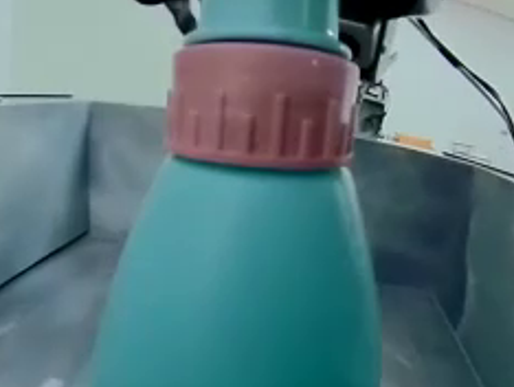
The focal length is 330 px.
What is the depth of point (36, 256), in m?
0.26
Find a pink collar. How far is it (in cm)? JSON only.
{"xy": [264, 104], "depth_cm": 6.5}
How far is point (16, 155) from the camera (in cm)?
21.6
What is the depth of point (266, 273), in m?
0.07
